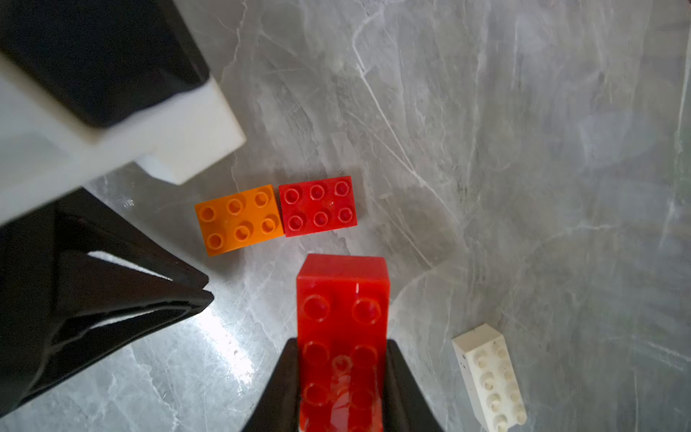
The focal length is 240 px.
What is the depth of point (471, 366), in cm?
17.5
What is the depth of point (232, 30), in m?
0.169
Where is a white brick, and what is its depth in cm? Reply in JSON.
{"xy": [481, 350], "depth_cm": 17.6}
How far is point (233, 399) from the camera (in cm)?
17.2
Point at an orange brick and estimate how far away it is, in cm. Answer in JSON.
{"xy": [241, 218], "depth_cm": 15.2}
